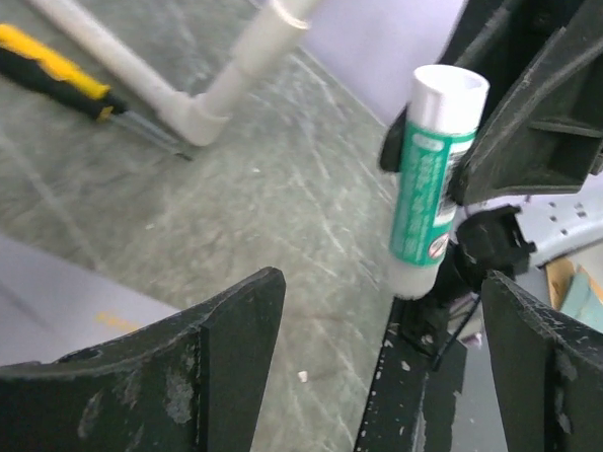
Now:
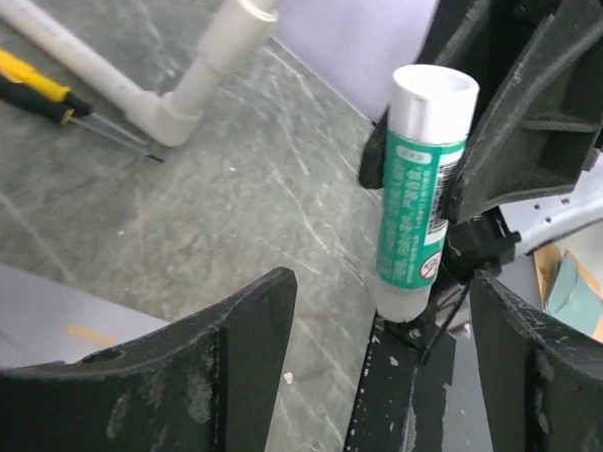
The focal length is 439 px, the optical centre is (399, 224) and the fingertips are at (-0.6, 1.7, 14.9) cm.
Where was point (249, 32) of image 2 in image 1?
[282, 39]
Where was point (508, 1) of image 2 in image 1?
[528, 14]
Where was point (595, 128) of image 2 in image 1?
[602, 133]
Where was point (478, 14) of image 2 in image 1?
[498, 23]
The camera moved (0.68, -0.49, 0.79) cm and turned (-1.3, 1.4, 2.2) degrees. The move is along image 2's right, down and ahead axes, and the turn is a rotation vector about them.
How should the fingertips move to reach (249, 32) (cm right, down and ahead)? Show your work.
Match in image 1: (282, 39)
Lens distortion: small
Corrected for the turn = (282, 39) rotated by (1.3, -1.4, -2.2) degrees = (262, 31)
Disparity in x = 262 − 249 = 13 px
Pixels from centre = 262 − 399 = -137 px
Depth = (focal length × move right − pixels from centre × move ahead) / disparity = (439 × 0.68 − (-137) × 0.79) / 13 = (298.52 − (-108.23)) / 13 = 406.75 / 13 = 31.3 cm
Right of the camera ≈ -10.8 cm
Down from the camera ≈ -13.8 cm
Offset = (right, down, depth) − fingertips = (-10.8, -13.8, 31.3) − (-0.6, 1.7, 14.9) = (-10.2, -15.5, 16.4) cm
Between the fingers? no
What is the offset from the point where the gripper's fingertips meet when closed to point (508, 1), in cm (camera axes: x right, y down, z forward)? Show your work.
Match in image 1: (528, 14)
Lens distortion: small
Corrected for the turn = (528, 14) rotated by (1.3, -1.4, -2.2) degrees = (509, -2)
Disparity in y = -2 − 1 = -3 px, too small to triangulate
Depth by eye ≈ 16.0 cm
Right of the camera = (x − centre x) × depth / focal length = (508 − 399) × 16.0 / 439 = 4.0 cm
Down from the camera = (y − centre y) × depth / focal length = (1 − 224) × 16.0 / 439 = -8.1 cm
Offset = (right, down, depth) − fingertips = (4.0, -8.1, 16.0) − (-0.6, 1.7, 14.9) = (4.6, -9.8, 1.1) cm
Between the fingers? no
